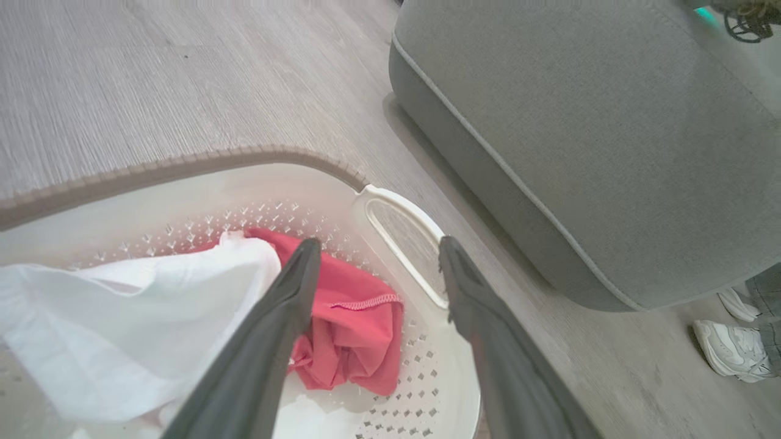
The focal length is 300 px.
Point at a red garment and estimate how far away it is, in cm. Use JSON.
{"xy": [348, 348], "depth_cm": 24.3}
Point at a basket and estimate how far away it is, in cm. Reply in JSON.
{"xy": [299, 196], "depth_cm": 23.6}
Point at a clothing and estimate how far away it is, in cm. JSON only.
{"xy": [118, 328], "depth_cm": 15.4}
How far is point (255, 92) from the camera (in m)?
0.450
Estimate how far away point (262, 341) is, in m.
0.069
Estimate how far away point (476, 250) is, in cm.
47.5
